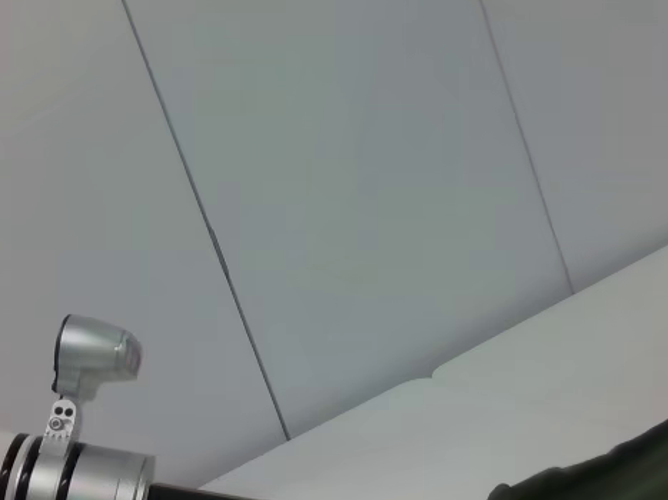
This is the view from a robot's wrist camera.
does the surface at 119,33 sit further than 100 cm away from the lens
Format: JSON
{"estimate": false}
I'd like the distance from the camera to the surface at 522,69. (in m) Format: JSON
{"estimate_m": 1.017}
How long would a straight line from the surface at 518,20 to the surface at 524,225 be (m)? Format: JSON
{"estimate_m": 0.237}
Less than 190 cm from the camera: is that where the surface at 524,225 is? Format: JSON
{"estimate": true}
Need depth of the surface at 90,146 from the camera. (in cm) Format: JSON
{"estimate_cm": 81.0}
